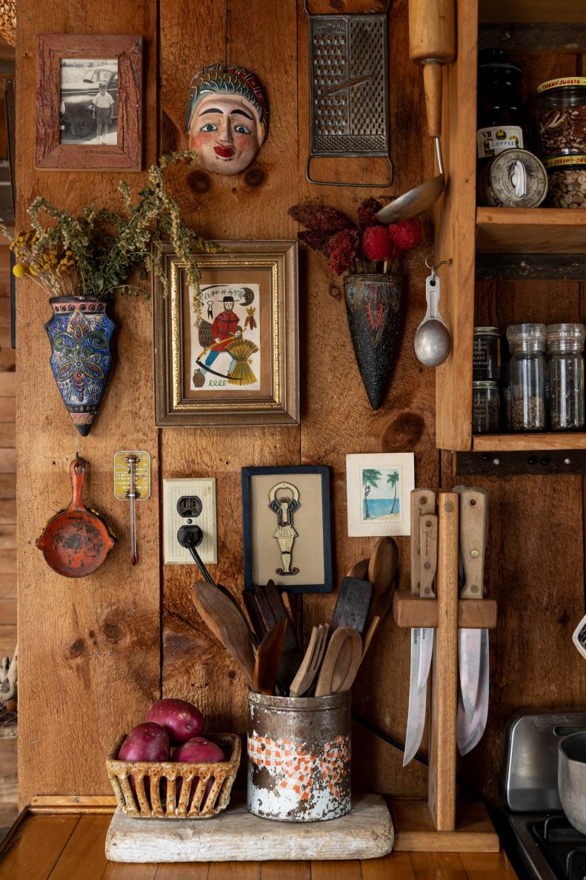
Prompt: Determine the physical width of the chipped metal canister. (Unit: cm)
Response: 13 centimetres, roughly.

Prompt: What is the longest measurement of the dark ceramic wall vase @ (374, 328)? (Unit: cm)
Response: It comes to about 18 centimetres.

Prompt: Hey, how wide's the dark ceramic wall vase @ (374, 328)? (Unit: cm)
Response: Just about 7 centimetres.

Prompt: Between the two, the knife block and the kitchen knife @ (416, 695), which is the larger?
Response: I think the knife block.

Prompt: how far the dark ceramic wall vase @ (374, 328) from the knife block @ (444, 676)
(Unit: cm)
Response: Estimated: 46 centimetres.

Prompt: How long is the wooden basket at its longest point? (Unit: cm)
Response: Looks like 15 centimetres.

